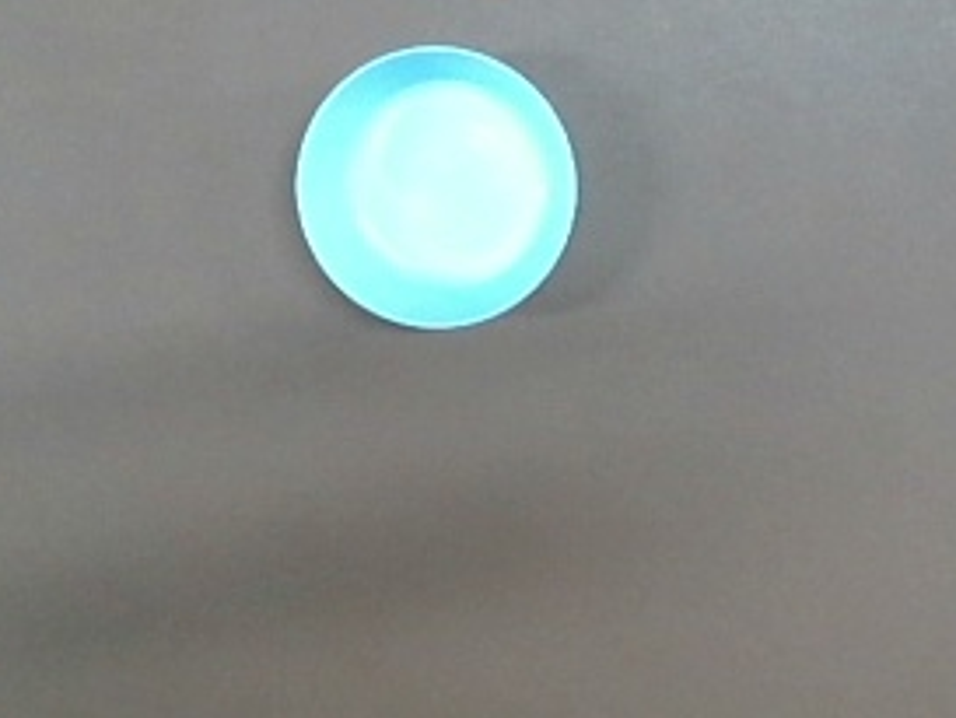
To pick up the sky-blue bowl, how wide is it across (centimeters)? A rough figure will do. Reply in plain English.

The real width of the sky-blue bowl is roughly 12cm.

